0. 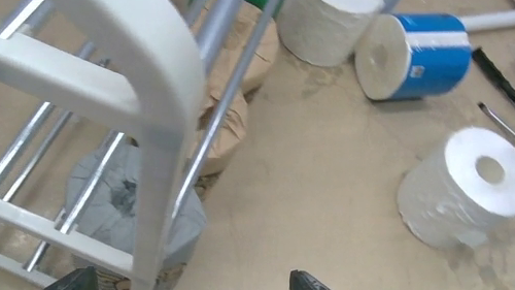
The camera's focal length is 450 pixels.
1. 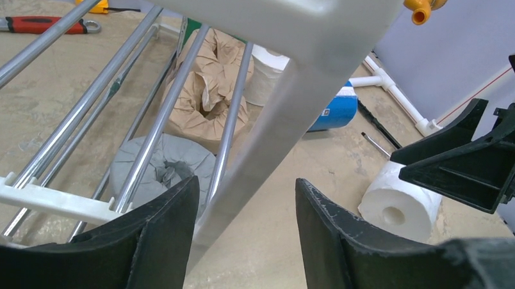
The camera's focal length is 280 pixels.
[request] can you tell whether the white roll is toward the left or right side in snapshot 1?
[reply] Right
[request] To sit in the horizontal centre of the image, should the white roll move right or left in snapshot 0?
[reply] Left
